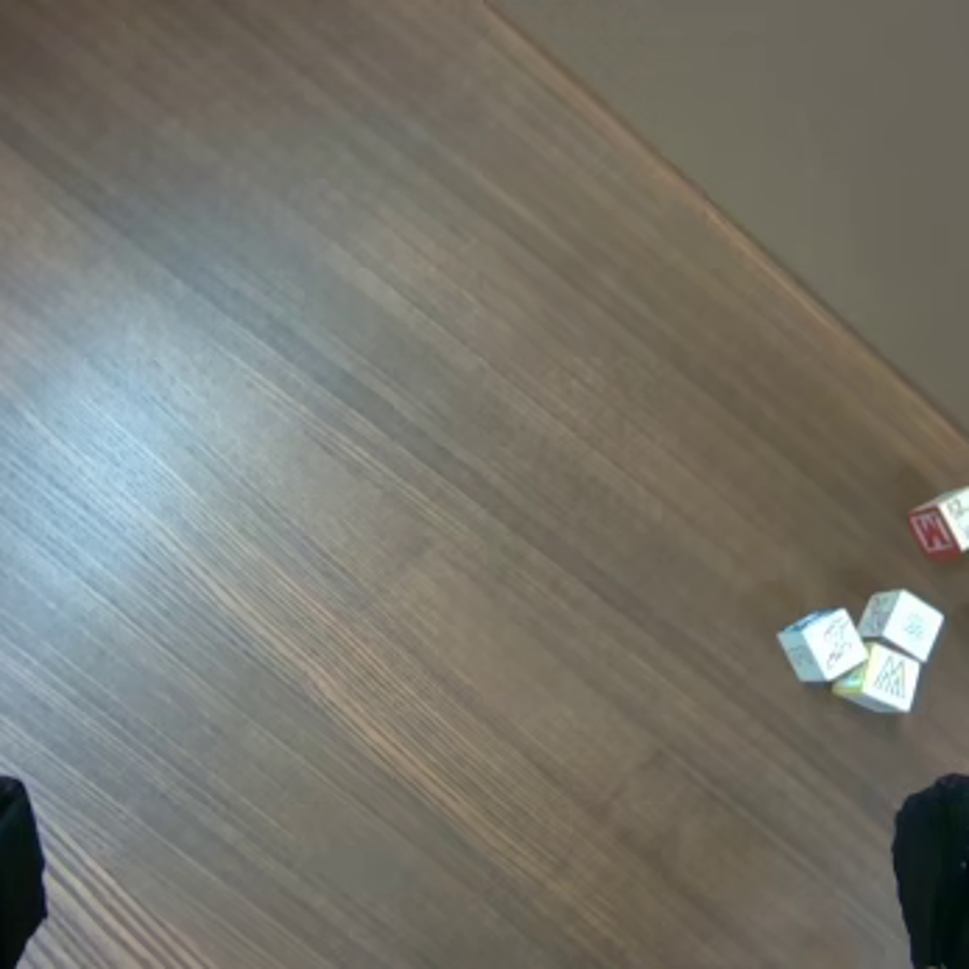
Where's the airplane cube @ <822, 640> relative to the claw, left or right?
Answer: right
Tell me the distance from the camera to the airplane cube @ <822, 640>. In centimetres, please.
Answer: 49.1
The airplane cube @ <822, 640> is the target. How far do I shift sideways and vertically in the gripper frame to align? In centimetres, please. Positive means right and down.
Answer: [18.2, 21.1]
